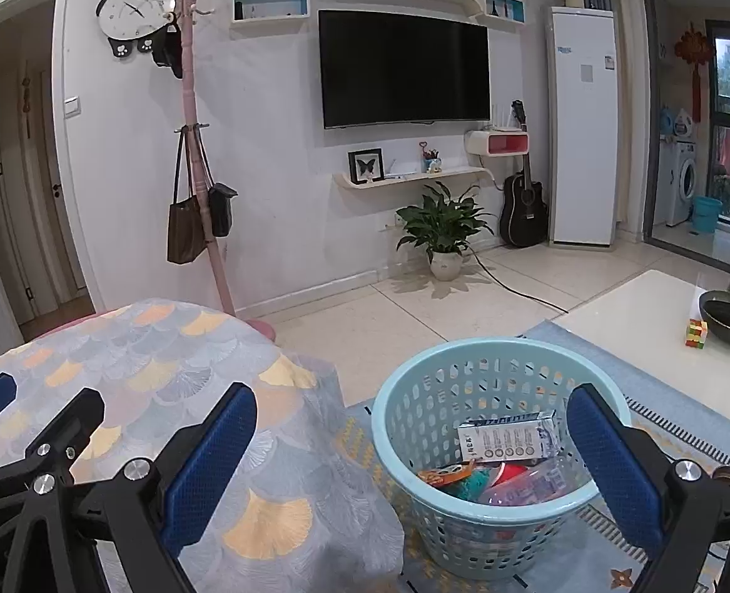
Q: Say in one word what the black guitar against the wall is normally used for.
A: Music
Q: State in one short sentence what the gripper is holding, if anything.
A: The gripper is open and isn't holding anything.
Q: How much distance separates the camera from the small coloured cube seen at (x=696, y=333) (feet)?
A: 2.3
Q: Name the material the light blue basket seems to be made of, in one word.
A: Plastic
Q: What's the z-distance of the point at (x=124, y=64) from the camera (feet)?
A: 4.1
Q: Tell me how far it is between the white carton seen at (x=507, y=436) and the point at (x=141, y=81). I need it in feet.
A: 6.2
